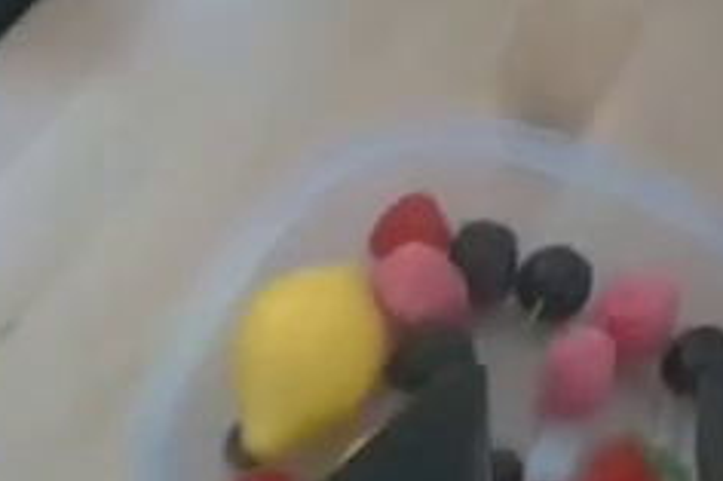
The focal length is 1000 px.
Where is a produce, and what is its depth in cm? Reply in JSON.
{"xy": [574, 375], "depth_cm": 29.8}
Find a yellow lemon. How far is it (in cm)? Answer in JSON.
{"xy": [307, 350], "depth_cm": 27.9}
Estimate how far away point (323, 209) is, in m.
0.332
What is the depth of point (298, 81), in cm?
39.6
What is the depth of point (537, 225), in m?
0.330
